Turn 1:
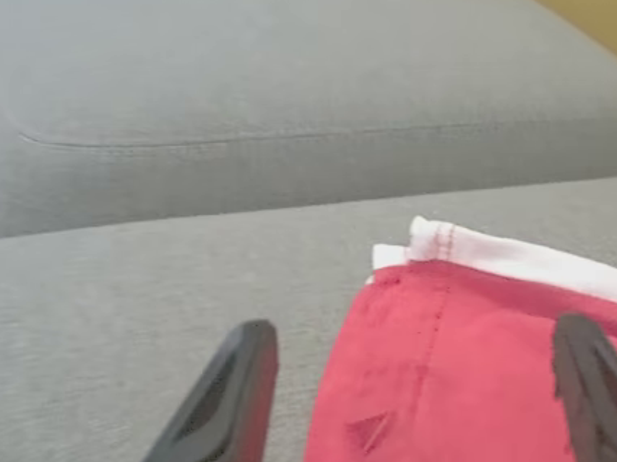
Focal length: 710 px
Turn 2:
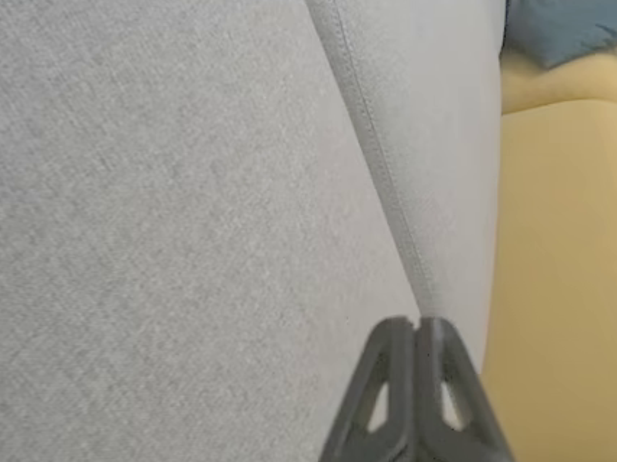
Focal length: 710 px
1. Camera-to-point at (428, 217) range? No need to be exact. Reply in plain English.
The point at (428, 217) lies at roughly 716 millimetres from the camera.
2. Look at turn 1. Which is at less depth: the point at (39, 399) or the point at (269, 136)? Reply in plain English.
The point at (39, 399) and the point at (269, 136) differ in depth, and the closer of them is the point at (39, 399).
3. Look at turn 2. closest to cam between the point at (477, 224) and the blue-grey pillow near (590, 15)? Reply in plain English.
Of the two, the point at (477, 224) and the blue-grey pillow near (590, 15), the one nearest the camera is the point at (477, 224).
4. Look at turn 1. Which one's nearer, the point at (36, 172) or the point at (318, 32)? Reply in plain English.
Checking the point at (36, 172) against the point at (318, 32), the one with less depth is the point at (36, 172).
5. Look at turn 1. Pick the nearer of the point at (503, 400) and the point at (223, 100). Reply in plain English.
Of the two, the point at (503, 400) and the point at (223, 100), the one nearest the camera is the point at (503, 400).
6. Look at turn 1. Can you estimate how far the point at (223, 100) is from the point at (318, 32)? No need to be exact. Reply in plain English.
distance from the point at (318, 32) to the point at (223, 100) is roughly 119 millimetres
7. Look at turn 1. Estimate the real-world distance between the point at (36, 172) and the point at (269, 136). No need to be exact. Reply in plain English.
The estimated distance from the point at (269, 136) to the point at (36, 172) is 142 millimetres.
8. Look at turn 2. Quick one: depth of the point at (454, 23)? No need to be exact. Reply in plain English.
The distance from the camera to the point at (454, 23) comes out to 952 millimetres.
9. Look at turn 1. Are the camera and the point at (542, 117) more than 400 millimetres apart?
Yep.
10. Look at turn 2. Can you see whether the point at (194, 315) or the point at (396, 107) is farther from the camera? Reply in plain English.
Given the point at (194, 315) and the point at (396, 107), the farther one from the lens is the point at (396, 107).
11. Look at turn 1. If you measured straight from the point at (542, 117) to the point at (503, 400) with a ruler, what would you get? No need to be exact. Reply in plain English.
A string stretched from the point at (542, 117) to the point at (503, 400) would measure 373 millimetres.
